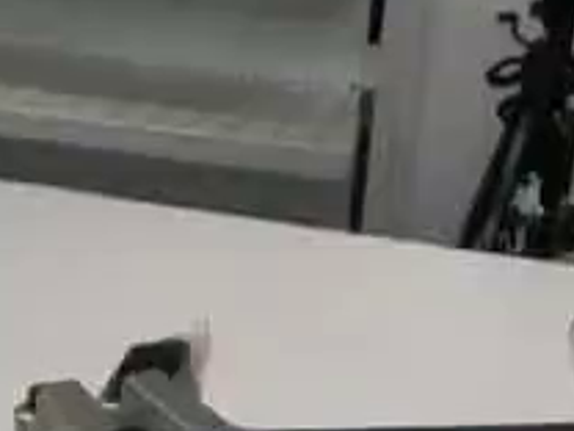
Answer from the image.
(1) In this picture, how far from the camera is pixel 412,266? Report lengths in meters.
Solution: It's about 0.645 metres away.
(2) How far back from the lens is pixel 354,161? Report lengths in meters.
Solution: Approximately 1.084 metres.
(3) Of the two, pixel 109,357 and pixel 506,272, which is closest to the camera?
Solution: I'd say pixel 109,357.
